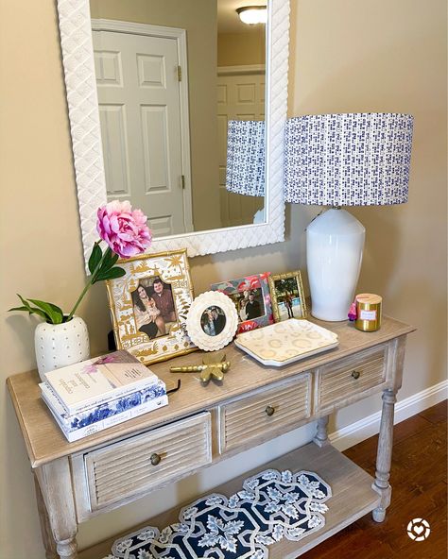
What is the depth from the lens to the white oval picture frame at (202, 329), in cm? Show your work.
Edge pixels: (211, 290), (211, 351)
True size across the line of sight ≈ 17.9 cm
Size in pixels = 351 - 290 = 61 px
Focal length ≈ 470 px
Depth = focal length · true size / size in pixels = 470 · 17.9 / 61 = 137.9 cm
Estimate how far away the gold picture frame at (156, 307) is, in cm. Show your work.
Edge pixels: (149, 253), (149, 365)
True size across the line of sight ≈ 31.2 cm
Size in pixels = 365 - 253 = 112 px
Depth = focal length · true size / size in pixels = 470 · 31.2 / 112 = 130.9 cm
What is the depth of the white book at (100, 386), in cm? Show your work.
Edge pixels: (55, 395), (145, 365)
True size across the line of sight ≈ 21.5 cm
Size in pixels = √((145 - 55)² + (395 - 365)²) = 95 px
Depth = focal length · true size / size in pixels = 470 · 21.5 / 95 = 106.4 cm
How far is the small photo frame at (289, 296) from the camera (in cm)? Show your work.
Edge pixels: (284, 272), (290, 318)
True size across the line of sight ≈ 15.3 cm
Size in pixels = √((290 - 284)² + (318 - 272)²) = 46 px
Depth = focal length · true size / size in pixels = 470 · 15.3 / 46 = 156.3 cm
